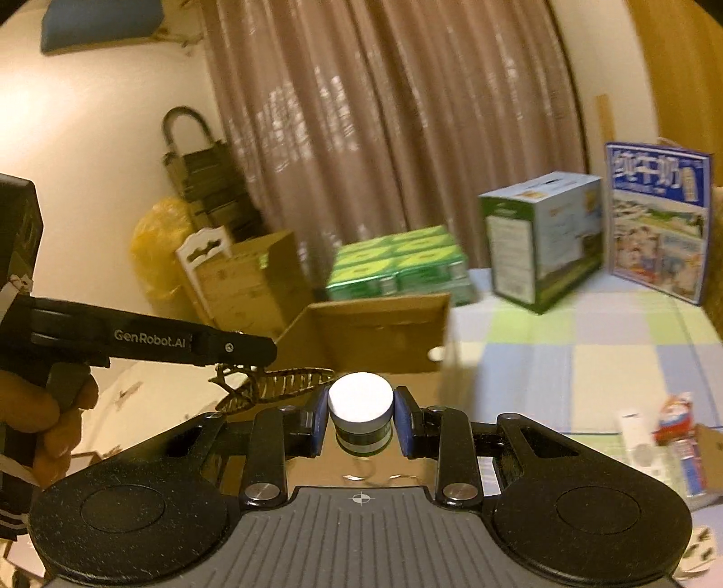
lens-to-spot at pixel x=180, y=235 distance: 1380 mm
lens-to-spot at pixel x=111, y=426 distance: 1009 mm
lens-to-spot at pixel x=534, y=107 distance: 1093 mm
